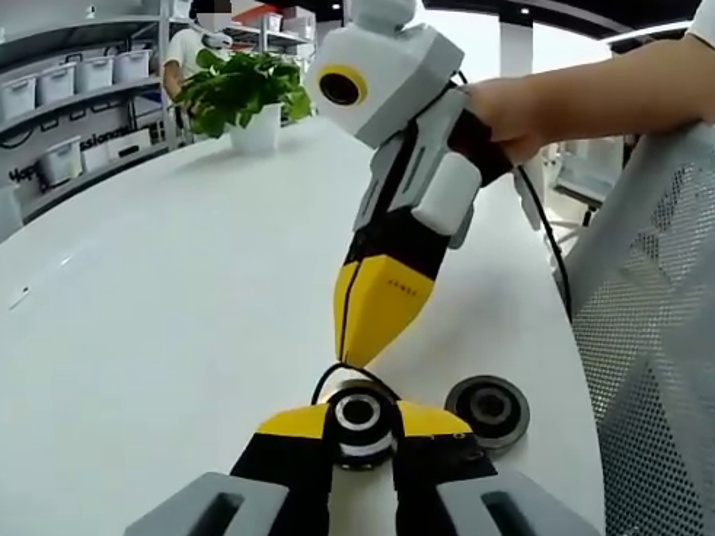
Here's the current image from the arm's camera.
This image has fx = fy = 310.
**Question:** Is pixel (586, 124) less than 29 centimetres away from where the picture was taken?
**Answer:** yes

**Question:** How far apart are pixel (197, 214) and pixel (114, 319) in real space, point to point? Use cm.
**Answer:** 22.1 centimetres

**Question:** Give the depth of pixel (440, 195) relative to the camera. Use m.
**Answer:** 0.130 metres

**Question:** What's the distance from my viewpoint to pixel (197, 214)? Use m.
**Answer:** 0.386 metres

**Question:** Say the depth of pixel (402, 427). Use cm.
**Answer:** 9.4 centimetres

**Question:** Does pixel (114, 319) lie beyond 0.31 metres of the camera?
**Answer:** no

